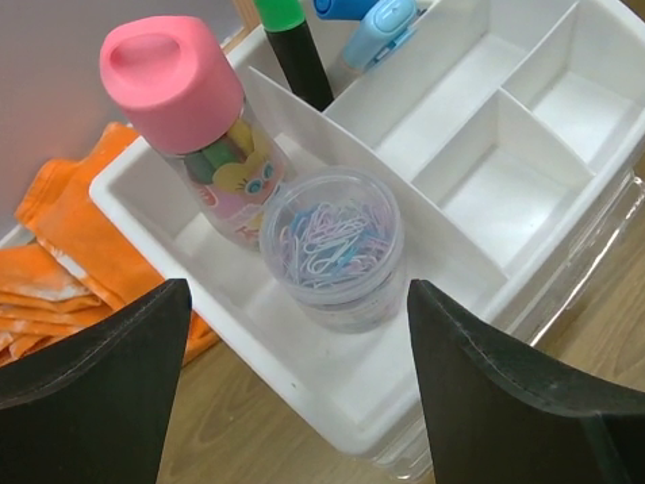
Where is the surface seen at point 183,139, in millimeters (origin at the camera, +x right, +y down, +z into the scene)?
(-50, -37, 188)

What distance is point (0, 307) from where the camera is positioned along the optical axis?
47.5 centimetres

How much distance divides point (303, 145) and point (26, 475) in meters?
0.24

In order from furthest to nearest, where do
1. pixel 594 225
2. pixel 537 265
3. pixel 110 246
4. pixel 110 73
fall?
pixel 110 246 > pixel 594 225 > pixel 537 265 > pixel 110 73

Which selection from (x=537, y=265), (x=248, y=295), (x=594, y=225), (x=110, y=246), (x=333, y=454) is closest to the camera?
(x=537, y=265)

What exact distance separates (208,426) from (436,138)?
12.50 inches

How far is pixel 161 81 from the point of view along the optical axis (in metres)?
0.17

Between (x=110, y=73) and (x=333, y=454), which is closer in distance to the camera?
(x=110, y=73)

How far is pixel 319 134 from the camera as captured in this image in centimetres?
26.1

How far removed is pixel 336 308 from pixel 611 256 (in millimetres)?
319

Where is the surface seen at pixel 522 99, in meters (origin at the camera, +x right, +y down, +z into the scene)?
(0.100, -0.072, 0.263)

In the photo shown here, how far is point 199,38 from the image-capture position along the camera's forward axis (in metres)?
0.18

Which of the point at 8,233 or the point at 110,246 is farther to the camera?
the point at 8,233

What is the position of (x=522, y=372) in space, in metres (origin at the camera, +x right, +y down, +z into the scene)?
(0.032, 0.021, 0.084)

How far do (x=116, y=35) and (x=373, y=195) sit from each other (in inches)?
4.48

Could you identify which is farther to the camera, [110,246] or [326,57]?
[110,246]

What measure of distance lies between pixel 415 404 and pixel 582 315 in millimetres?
271

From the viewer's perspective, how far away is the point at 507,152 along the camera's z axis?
27.0 cm

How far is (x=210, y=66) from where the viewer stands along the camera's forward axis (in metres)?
0.18

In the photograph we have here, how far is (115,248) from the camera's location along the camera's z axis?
0.46 meters

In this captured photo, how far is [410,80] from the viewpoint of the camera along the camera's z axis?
0.28m

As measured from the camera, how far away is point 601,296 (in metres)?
0.43

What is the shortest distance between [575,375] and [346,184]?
6.06 inches
